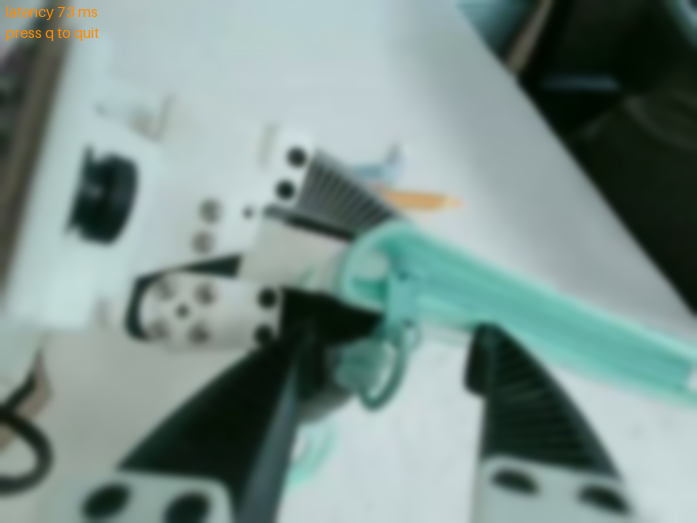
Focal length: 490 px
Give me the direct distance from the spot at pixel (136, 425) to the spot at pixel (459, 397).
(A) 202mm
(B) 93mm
A
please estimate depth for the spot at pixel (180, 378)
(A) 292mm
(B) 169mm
A
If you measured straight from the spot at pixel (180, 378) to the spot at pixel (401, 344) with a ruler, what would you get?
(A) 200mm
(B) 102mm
A
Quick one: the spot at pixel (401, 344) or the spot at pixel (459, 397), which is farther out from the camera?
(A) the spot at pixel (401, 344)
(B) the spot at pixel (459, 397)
B
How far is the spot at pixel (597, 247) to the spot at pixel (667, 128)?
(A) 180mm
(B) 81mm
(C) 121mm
C
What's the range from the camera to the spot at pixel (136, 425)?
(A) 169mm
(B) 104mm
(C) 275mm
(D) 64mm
C
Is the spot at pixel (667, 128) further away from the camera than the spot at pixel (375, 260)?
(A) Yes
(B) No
A
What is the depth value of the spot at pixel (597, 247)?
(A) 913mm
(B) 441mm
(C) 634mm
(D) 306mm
B
